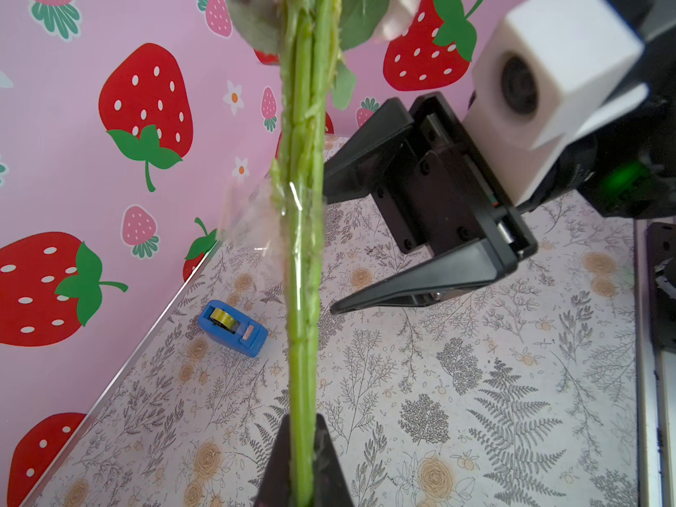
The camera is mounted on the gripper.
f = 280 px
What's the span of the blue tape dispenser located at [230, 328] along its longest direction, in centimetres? 12.4 cm
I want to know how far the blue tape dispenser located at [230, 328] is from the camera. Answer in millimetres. 472 mm
